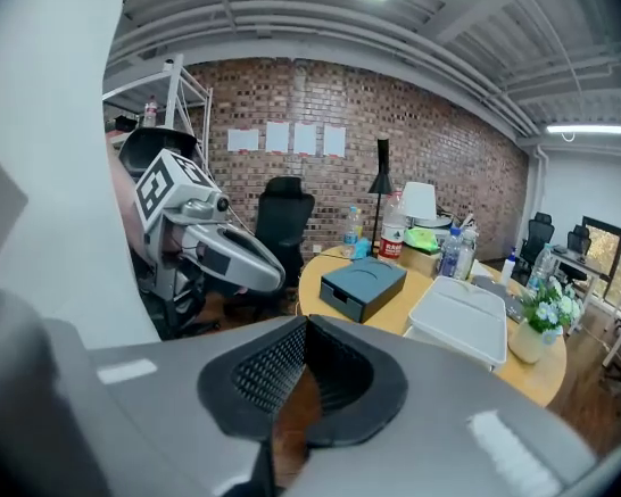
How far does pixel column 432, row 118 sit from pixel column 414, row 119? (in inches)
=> 11.9 inches
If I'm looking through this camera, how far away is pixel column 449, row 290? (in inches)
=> 14.5 inches
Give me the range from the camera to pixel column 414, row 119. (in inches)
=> 59.3 inches
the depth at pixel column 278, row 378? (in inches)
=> 3.3 inches
